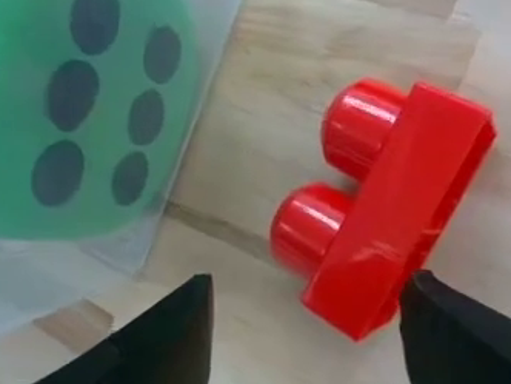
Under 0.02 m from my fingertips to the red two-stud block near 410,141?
no
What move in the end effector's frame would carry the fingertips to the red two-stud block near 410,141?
0.026 m right; 0.029 m up; 0.020 m forward
